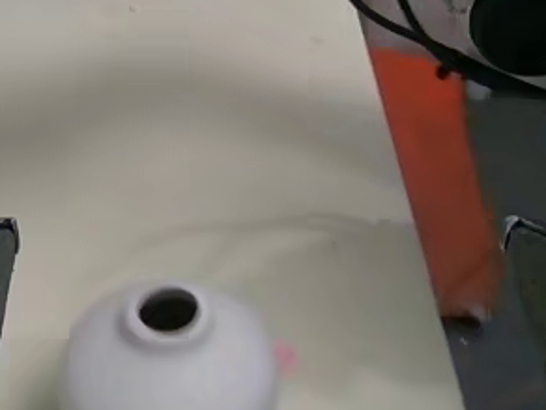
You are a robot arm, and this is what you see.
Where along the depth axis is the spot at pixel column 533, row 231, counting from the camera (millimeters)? It's about 102 mm away.
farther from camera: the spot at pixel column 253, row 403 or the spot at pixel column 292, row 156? The spot at pixel column 292, row 156 sits farther back.
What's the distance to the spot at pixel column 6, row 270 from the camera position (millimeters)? That's 97 mm.
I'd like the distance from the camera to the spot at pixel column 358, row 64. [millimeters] About 533 mm.
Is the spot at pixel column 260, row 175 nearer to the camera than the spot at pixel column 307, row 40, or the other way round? The spot at pixel column 260, row 175 is closest.
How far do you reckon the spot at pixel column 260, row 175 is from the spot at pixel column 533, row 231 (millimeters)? 323 mm
